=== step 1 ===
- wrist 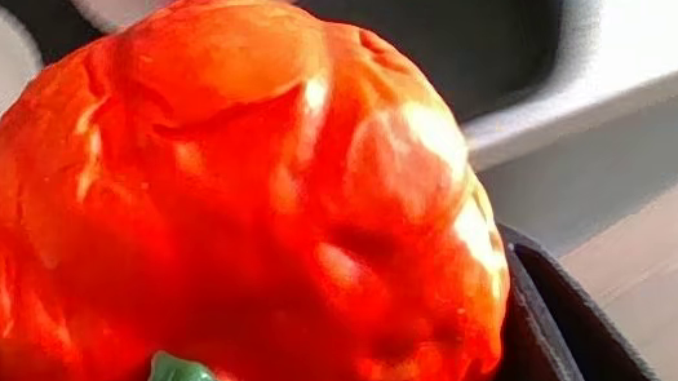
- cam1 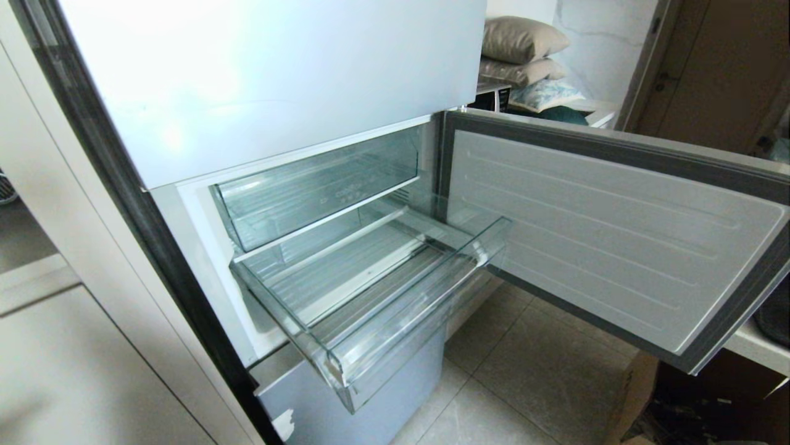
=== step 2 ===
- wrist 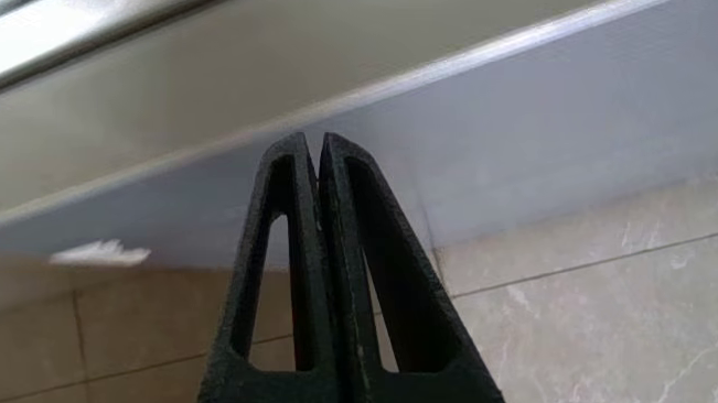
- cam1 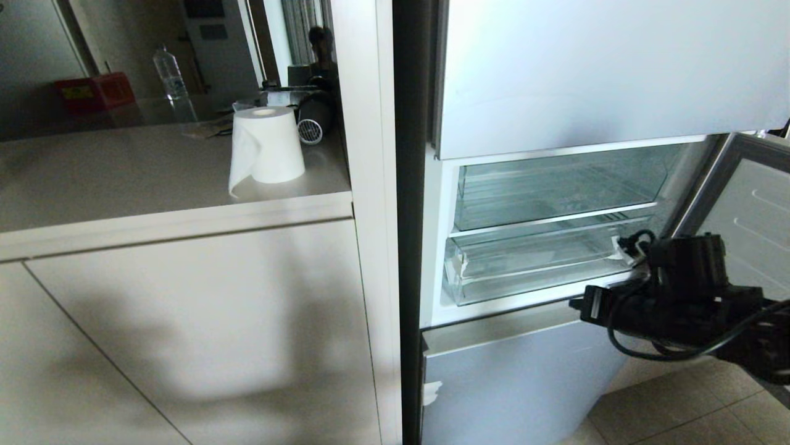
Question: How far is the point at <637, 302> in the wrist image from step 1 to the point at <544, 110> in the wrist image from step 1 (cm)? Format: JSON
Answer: {"result_cm": 100.5}

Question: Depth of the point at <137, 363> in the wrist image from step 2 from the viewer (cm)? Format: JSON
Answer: {"result_cm": 106.1}

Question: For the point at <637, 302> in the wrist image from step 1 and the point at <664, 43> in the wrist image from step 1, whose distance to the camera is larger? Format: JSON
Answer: {"result": "point at <637, 302> in the wrist image from step 1"}

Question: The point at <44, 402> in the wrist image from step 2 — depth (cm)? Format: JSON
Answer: {"result_cm": 109.5}

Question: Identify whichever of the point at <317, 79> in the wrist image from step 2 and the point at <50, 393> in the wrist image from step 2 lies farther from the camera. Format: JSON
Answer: {"result": "point at <50, 393> in the wrist image from step 2"}

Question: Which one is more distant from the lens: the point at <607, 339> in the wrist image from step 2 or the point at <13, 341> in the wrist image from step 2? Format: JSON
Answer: {"result": "point at <13, 341> in the wrist image from step 2"}

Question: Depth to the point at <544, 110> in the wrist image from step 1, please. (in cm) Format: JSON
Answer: {"result_cm": 37.9}

